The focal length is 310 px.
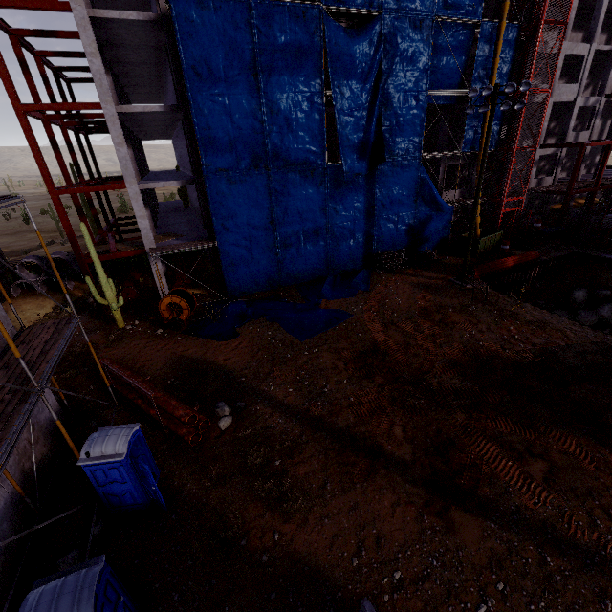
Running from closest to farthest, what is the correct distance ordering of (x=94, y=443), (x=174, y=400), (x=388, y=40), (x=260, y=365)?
(x=94, y=443), (x=174, y=400), (x=260, y=365), (x=388, y=40)

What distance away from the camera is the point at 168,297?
17453mm

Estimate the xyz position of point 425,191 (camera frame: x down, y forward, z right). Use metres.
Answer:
(-9.06, 24.25, 9.43)

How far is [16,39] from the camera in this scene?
17125 mm

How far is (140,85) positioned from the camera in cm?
2922

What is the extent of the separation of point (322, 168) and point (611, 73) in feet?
108

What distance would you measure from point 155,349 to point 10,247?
56126mm

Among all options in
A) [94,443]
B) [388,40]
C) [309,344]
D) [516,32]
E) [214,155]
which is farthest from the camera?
[516,32]

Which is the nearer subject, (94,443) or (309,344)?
(94,443)

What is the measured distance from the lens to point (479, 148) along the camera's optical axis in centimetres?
2439

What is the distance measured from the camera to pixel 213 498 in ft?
29.6

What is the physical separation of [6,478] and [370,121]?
23864 millimetres

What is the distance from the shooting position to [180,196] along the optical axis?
35656 mm

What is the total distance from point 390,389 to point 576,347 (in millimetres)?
9228

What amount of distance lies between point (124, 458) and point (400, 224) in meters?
23.3

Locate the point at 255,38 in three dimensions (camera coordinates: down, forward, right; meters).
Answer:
(-14.23, 16.30, -2.67)

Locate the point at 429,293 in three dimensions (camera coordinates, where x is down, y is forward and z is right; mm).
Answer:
(-853, 20219, 8182)

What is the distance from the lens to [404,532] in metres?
7.92

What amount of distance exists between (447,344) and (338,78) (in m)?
16.7

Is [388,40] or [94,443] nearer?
[94,443]

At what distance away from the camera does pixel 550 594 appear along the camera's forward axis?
6668mm

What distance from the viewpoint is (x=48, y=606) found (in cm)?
511

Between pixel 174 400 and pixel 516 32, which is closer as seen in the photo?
pixel 174 400
